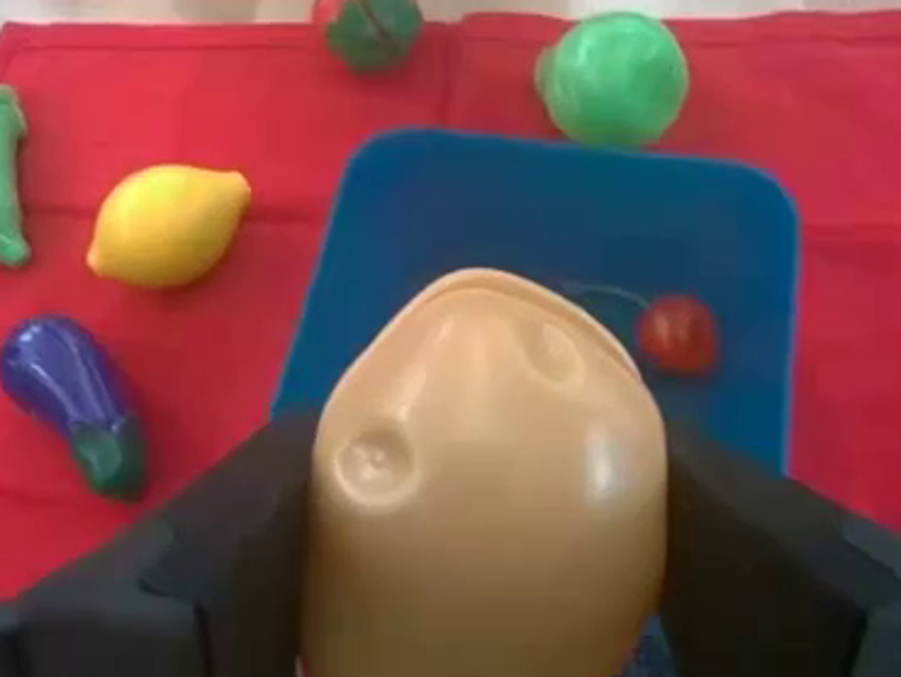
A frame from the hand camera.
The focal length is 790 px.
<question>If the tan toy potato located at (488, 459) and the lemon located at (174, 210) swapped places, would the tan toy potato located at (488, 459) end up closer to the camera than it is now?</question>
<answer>no</answer>
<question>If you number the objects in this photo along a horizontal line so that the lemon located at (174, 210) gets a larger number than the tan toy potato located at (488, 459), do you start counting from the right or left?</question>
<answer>right</answer>
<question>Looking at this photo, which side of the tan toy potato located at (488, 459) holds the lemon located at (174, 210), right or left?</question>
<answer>left</answer>
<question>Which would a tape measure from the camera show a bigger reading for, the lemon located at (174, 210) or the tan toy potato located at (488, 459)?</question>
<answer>the lemon</answer>
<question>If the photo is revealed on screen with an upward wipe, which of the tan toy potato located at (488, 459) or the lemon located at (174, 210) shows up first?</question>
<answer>the tan toy potato</answer>
